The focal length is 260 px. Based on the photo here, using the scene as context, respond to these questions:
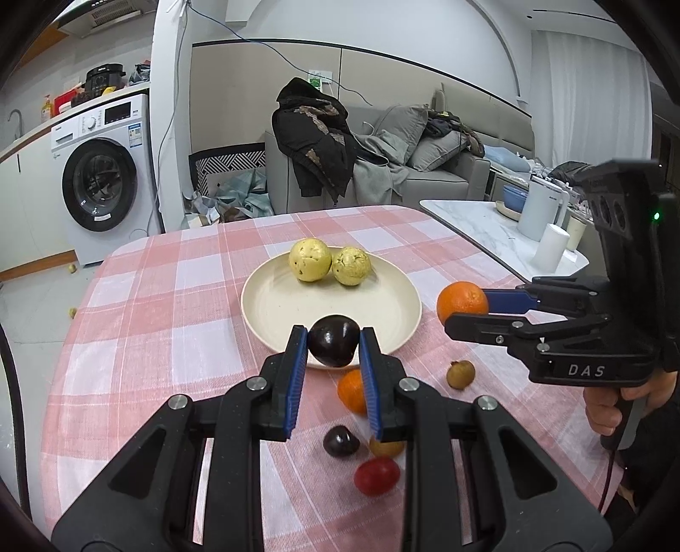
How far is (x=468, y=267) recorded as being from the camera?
39.9 centimetres

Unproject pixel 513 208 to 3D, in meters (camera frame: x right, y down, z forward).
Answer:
(0.796, -0.254, 0.936)

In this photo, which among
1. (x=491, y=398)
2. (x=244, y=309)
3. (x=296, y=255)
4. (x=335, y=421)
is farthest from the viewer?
(x=296, y=255)

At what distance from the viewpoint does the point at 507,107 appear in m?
2.176

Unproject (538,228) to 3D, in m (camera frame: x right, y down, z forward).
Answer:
(0.773, -0.143, 0.753)

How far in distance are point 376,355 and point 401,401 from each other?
2.6 cm

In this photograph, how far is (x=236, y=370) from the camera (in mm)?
218

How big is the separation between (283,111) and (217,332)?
1.082 metres

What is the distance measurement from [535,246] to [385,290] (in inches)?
30.80

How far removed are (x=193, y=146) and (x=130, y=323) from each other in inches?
66.75

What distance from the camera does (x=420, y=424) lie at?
0.200 feet

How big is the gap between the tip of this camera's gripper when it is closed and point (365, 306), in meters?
0.178

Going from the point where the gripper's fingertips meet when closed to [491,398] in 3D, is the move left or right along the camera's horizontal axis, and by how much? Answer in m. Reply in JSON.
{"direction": "right", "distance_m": 0.052}

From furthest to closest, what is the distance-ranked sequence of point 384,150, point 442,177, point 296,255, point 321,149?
1. point 442,177
2. point 384,150
3. point 321,149
4. point 296,255

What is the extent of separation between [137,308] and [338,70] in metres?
2.026

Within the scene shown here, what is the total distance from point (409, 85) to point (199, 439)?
8.208ft

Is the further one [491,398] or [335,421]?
[335,421]

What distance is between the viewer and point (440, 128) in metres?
1.490

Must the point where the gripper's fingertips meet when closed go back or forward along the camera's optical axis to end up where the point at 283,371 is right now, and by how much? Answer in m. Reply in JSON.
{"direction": "back", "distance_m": 0.043}

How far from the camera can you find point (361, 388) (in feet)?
0.589

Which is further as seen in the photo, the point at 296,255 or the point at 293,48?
the point at 293,48

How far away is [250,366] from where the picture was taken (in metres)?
0.224

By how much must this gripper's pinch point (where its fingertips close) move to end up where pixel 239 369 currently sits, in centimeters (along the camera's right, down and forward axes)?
(-8.7, 6.2, 8.9)

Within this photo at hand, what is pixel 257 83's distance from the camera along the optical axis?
1.427 meters

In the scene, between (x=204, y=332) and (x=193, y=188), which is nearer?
(x=204, y=332)

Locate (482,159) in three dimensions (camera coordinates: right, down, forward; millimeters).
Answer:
(1024, -736, 1475)

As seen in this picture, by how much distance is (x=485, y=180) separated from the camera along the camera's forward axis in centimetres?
155.5
